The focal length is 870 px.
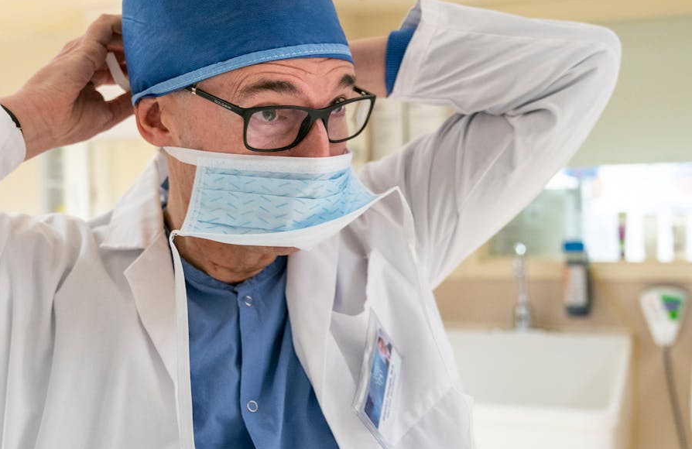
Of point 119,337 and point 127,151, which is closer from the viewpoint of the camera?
point 119,337

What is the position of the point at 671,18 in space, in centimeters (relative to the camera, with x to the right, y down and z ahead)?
(87, -55, 230)

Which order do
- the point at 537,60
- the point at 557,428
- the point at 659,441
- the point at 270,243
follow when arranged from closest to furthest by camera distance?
the point at 270,243
the point at 537,60
the point at 557,428
the point at 659,441

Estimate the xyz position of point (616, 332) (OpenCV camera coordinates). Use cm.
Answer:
(71, 28, 227)

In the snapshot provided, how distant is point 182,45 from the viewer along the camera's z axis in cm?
102

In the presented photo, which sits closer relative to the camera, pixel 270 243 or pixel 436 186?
pixel 270 243

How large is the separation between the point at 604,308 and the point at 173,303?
5.03 feet

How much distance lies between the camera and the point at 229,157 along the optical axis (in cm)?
101

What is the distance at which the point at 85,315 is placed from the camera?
1.02 m

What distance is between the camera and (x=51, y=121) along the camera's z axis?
1049mm

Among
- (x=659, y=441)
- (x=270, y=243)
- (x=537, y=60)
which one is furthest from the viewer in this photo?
(x=659, y=441)

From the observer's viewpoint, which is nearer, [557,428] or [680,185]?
[557,428]

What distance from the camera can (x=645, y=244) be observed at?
230cm

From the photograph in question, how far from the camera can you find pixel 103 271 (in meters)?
1.06

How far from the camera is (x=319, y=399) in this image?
1.02m

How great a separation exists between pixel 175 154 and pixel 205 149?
0.12 feet

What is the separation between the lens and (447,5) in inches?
45.7

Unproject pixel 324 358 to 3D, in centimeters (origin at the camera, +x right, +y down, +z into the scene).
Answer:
(-3, 16, 104)

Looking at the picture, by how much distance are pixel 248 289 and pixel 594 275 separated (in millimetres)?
1432

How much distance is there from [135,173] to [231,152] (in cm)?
175

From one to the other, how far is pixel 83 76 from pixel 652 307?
1579mm

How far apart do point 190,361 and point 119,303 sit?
110 mm

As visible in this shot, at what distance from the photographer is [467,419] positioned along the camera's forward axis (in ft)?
3.52
